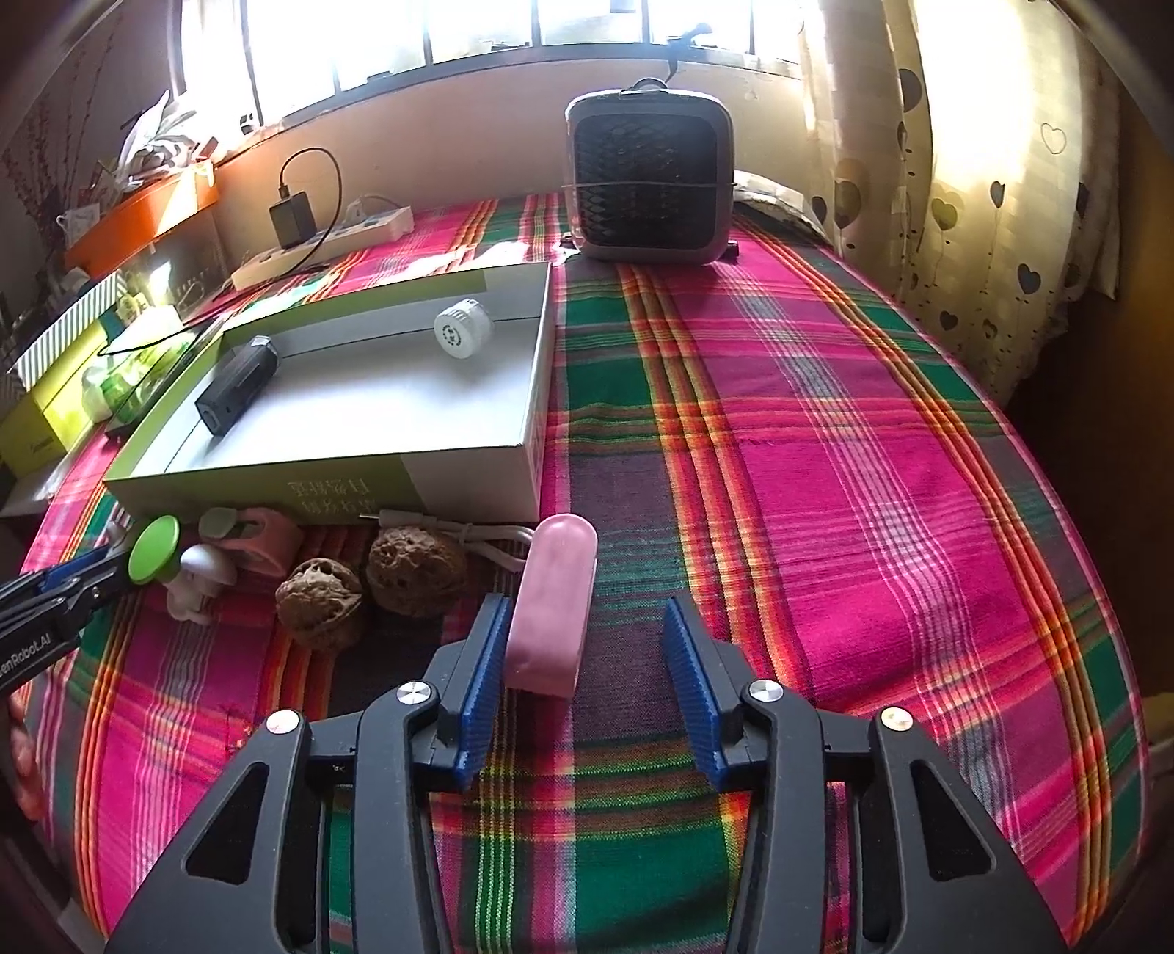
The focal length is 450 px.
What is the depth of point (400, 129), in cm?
41.2
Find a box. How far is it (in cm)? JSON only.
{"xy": [368, 419], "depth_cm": 19.4}
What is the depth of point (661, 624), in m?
0.125
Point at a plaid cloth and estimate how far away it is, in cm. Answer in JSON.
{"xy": [760, 442], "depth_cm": 17.1}
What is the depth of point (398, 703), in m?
0.072
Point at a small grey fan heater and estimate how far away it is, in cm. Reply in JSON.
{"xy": [650, 194], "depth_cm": 24.8}
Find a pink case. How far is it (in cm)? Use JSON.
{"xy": [544, 650], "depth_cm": 10.2}
